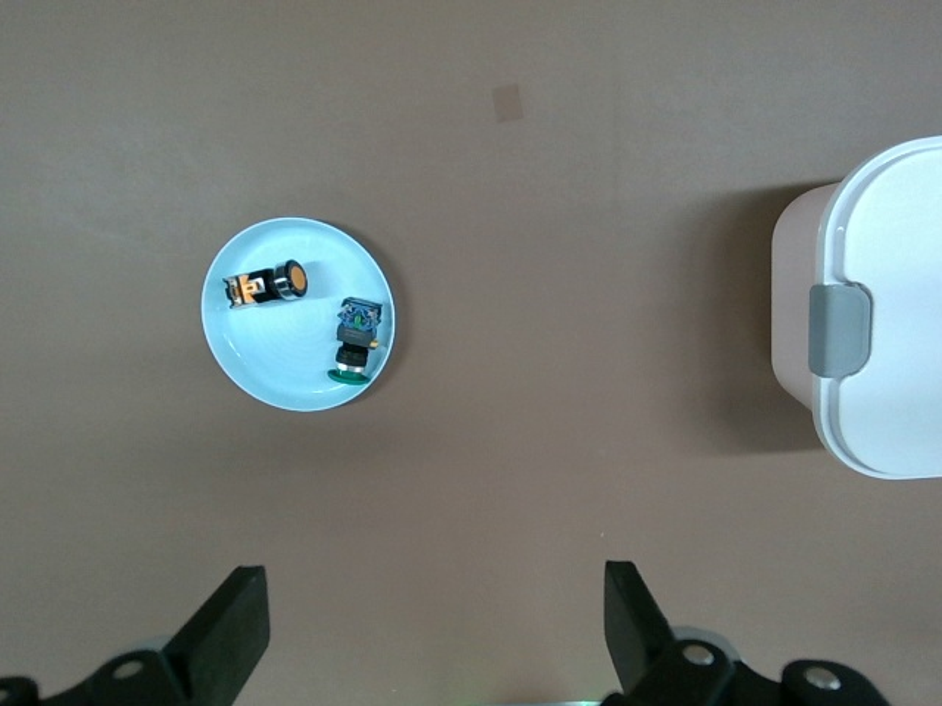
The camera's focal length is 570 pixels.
Q1. Compute the distance from the fingertips to the light blue plate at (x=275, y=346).
A1. 44.7 centimetres

